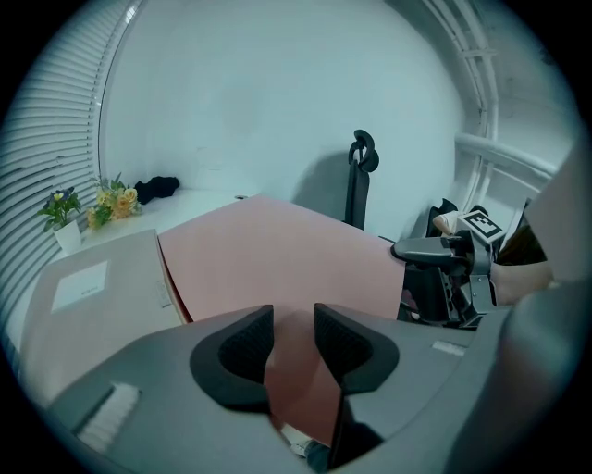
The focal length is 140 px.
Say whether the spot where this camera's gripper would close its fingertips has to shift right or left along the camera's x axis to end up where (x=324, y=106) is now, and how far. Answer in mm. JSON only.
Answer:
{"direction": "right", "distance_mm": 134}

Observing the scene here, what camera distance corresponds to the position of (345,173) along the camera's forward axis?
0.817 meters

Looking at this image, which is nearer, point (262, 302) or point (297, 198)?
point (262, 302)

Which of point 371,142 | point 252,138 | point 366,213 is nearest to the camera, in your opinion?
point 371,142

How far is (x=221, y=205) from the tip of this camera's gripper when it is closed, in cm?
49.8

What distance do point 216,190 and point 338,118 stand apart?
2.503 ft

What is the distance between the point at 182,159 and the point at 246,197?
1.231ft

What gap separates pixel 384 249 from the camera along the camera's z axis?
17.5 cm

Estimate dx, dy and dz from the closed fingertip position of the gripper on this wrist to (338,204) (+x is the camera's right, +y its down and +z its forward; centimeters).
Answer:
(26.8, -26.2, 80.4)

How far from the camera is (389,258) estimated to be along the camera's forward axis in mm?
162

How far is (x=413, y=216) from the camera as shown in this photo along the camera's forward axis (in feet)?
4.302

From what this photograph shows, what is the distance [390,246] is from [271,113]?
740 millimetres

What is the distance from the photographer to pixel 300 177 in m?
0.746

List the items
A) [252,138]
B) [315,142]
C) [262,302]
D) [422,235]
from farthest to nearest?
[422,235]
[315,142]
[252,138]
[262,302]

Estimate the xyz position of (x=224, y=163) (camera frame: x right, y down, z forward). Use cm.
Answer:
(-35.3, -34.5, 58.6)

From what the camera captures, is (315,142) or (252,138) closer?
(252,138)

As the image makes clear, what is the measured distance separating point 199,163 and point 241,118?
0.961 feet

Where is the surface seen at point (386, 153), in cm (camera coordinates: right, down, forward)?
(64.2, -59.1, 82.4)

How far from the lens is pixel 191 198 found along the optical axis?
0.489 meters

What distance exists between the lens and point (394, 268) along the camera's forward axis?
0.150m

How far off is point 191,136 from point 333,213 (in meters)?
0.926

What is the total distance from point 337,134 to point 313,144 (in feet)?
0.540

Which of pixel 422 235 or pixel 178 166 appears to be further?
pixel 422 235

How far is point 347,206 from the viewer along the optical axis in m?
0.536

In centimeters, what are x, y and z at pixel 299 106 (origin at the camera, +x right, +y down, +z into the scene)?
(0.9, -63.8, 55.1)

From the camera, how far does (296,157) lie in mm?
686
